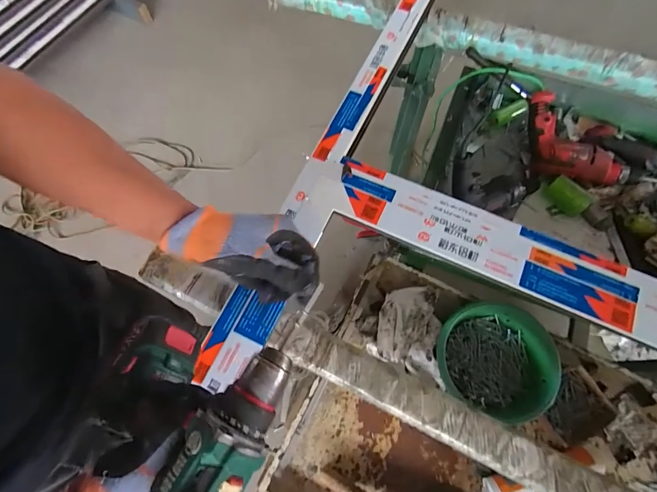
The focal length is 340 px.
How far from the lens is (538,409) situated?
0.654m

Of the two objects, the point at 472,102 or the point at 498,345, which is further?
the point at 472,102

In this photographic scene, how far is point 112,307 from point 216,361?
20.6cm

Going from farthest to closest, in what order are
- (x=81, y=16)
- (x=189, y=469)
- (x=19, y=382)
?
(x=81, y=16) > (x=19, y=382) > (x=189, y=469)

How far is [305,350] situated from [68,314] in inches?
12.22

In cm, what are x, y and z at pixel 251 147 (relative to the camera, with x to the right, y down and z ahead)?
(-54.5, -69.7, 243.6)

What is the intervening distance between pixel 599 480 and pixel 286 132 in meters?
2.368

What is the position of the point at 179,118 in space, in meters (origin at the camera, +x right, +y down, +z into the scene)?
(-1.013, -0.871, 2.338)

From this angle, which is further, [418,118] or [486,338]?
[418,118]

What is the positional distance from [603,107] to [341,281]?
0.966m

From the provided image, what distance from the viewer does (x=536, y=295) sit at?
19.16 inches

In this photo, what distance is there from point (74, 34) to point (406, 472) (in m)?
2.669

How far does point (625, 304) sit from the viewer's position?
0.480 meters

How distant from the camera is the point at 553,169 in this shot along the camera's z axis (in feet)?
2.551

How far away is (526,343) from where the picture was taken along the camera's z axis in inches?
27.99

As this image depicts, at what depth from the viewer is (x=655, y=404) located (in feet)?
2.339

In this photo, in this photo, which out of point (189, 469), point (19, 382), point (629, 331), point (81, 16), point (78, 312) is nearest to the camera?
point (189, 469)

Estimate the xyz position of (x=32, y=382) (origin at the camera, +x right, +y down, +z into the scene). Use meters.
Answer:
(-0.284, 0.131, 0.330)

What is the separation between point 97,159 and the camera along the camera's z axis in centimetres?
31.3

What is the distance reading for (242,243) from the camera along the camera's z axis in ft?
1.000

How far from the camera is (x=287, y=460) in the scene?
0.683m

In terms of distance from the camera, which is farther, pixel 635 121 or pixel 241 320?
pixel 635 121

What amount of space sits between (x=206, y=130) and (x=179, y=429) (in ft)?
7.964
